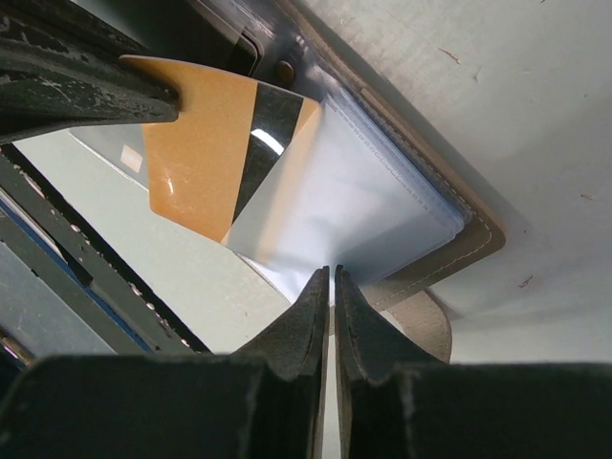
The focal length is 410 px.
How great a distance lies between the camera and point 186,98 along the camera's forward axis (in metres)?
0.122

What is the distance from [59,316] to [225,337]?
225 millimetres

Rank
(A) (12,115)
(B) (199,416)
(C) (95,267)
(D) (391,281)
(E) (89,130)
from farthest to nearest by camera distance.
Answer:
(C) (95,267)
(E) (89,130)
(D) (391,281)
(A) (12,115)
(B) (199,416)

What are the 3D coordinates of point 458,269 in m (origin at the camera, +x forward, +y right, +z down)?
(0.127, 0.048, 0.013)

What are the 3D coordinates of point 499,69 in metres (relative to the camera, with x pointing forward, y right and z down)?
(0.093, 0.045, -0.037)

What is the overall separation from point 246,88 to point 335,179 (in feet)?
0.122

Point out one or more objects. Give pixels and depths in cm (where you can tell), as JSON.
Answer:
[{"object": "yellow-orange card", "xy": [194, 163], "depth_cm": 14.4}, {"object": "clear sleeve", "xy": [357, 201]}]

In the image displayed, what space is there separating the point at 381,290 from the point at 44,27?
4.73 inches

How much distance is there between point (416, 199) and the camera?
0.118 metres

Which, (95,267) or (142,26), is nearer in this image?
(142,26)

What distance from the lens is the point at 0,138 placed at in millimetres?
115

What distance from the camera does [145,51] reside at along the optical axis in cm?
11.4

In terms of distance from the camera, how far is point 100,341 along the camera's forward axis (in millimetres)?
369

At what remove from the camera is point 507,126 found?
99 mm

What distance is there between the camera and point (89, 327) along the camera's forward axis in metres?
0.361

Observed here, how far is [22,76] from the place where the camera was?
3.89 inches

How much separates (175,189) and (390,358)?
11.4 cm

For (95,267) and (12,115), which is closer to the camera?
(12,115)
